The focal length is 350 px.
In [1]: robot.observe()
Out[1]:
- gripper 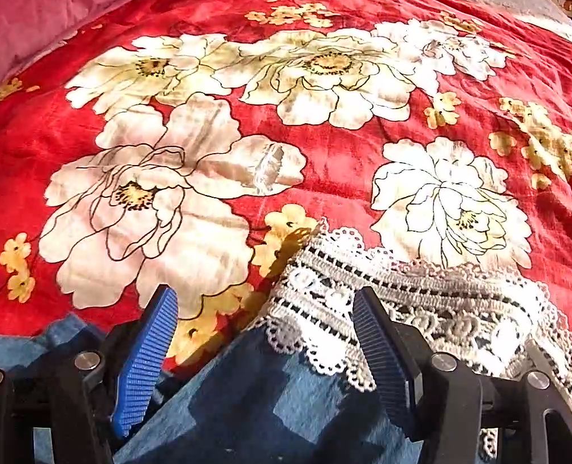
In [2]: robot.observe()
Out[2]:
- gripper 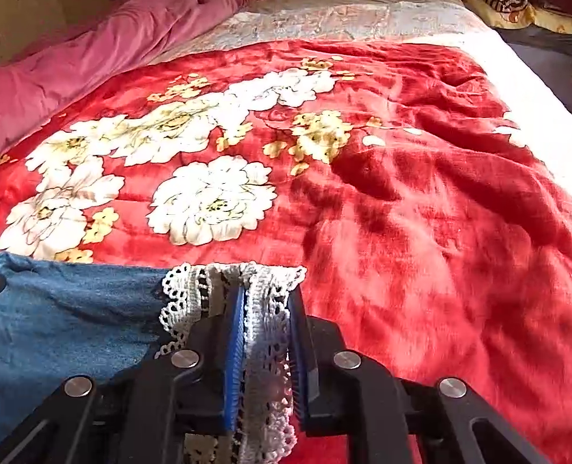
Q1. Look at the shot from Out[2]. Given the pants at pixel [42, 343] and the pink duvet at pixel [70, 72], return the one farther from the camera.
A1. the pink duvet

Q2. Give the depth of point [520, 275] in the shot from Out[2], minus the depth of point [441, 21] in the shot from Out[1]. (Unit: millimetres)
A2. -161mm

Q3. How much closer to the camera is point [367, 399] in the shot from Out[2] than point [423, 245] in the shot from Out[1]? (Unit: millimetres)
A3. 113mm

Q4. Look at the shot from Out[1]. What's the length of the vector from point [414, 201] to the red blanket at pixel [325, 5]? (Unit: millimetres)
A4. 313mm

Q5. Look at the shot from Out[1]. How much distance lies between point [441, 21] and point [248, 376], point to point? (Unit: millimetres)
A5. 428mm

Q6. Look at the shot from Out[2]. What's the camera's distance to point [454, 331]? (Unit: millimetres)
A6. 170mm

